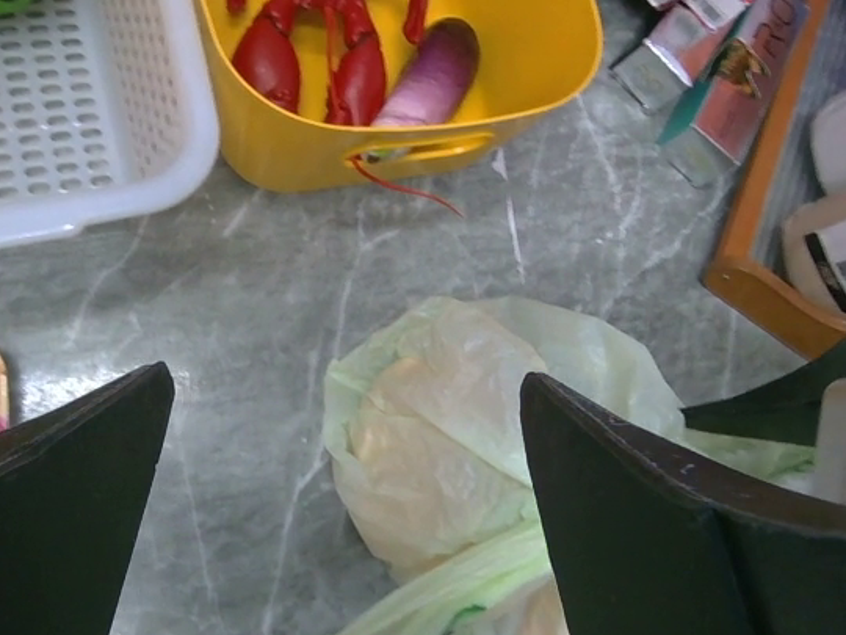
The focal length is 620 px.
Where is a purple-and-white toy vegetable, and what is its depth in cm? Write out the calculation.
Location: (425, 72)
Edges: (406, 66), (462, 98)
Size in the image = √((462 - 406)² + (98 - 66)²) = 64 px
Physical size ≈ 3.8 cm
Depth = focal length · physical size / size in the image = 620 · 3.8 / 64 = 36.8 cm
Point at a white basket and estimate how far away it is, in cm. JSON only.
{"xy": [57, 119], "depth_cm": 34.0}
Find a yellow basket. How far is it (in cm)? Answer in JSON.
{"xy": [550, 41], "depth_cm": 35.1}
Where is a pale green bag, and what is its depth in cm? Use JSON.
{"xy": [472, 402], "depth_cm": 28.4}
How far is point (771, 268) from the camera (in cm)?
46.3
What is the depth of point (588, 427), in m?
0.11
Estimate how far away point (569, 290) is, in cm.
42.2
